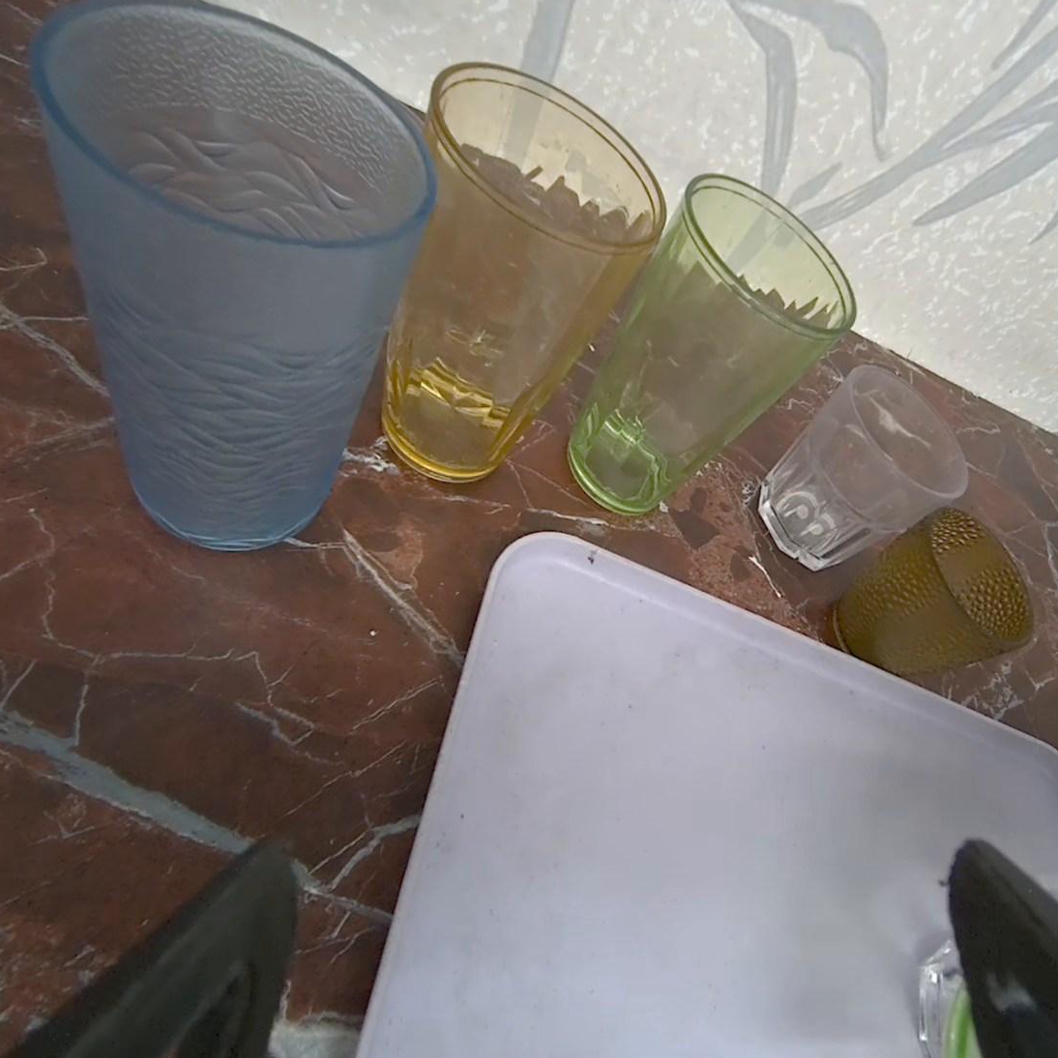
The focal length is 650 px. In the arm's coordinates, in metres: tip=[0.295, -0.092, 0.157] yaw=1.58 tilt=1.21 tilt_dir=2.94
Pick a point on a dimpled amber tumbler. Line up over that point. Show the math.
Dimpled amber tumbler: at (936, 608)
Going straight down, the gripper lands at: (391, 983)
Offset right in the image ≈ 0.210 m
Offset up in the image ≈ 0.144 m
Image right, in the arm's axes = (cos(yaw), sin(yaw)) = (cos(1.58), sin(1.58)) = (-0.009, 1.000)
Image up, in the arm's axes = (-sin(yaw), cos(yaw)) = (-1.000, -0.009)
Move = offset right × image right + offset up × image up = 0.210 × (-0.009, 1.000) + 0.144 × (-1.000, -0.009) = (-0.146, 0.209) m
Goal = tip + move = (0.295, -0.092) + (-0.146, 0.209) = (0.149, 0.117) m
Distance to move = √((-0.146)² + 0.209²) = 0.255 m
Lined up to begin with (within 0.02 m)? 0.255 ≥ 0.02, so no
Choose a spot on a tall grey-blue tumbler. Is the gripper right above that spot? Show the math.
Tall grey-blue tumbler: at (247, 178)
Going straight down, the gripper lands at: (391, 983)
Offset right in the image ≈ -0.108 m
Offset up in the image ≈ 0.180 m
Image right, in the arm's axes = (cos(yaw), sin(yaw)) = (cos(1.58), sin(1.58)) = (-0.009, 1.000)
Image up, in the arm's axes = (-sin(yaw), cos(yaw)) = (-1.000, -0.009)
Move = offset right × image right + offset up × image up = -0.108 × (-0.009, 1.000) + 0.180 × (-1.000, -0.009) = (-0.179, -0.110) m
Goal = tip + move = (0.295, -0.092) + (-0.179, -0.110) = (0.116, -0.202) m
Distance to move = √((-0.179)² + (-0.110)²) = 0.210 m
Lined up (within 0.02 m)? 0.210 ≥ 0.02, so no
